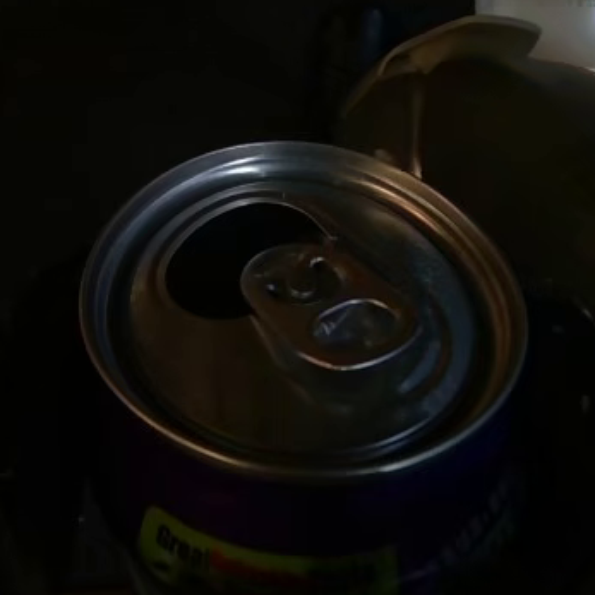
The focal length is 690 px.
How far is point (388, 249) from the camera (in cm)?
8.8
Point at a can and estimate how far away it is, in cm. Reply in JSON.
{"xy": [302, 326], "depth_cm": 7.7}
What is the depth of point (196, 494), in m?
0.068
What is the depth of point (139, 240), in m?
0.088
